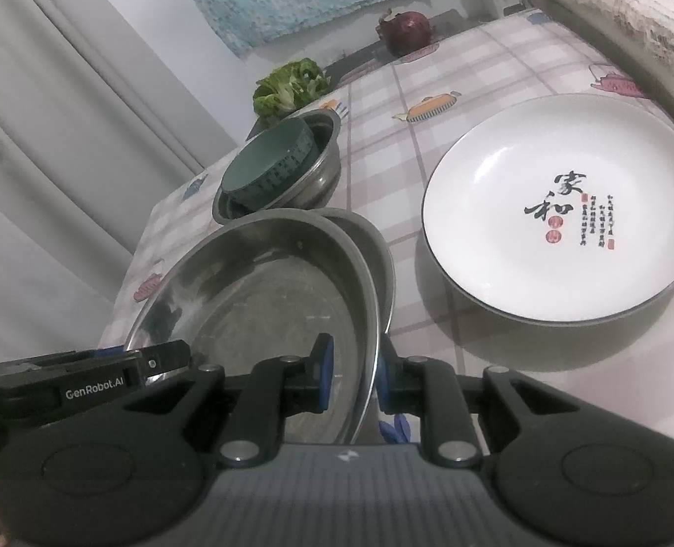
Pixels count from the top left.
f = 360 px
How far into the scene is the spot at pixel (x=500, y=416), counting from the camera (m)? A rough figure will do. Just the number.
0.07

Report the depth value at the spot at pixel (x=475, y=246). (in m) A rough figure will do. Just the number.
0.22

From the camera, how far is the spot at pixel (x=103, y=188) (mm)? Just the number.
1366

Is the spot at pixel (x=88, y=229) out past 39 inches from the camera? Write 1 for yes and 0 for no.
1

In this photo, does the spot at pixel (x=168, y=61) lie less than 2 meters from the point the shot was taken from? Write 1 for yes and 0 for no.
1

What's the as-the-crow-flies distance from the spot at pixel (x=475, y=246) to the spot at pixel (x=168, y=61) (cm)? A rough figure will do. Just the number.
182

